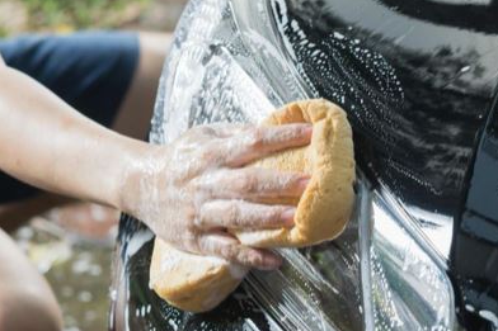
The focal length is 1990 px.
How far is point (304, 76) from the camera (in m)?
1.701
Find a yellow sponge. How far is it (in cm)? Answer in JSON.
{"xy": [310, 211], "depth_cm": 158.6}
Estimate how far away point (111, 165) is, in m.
1.772
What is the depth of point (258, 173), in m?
1.627
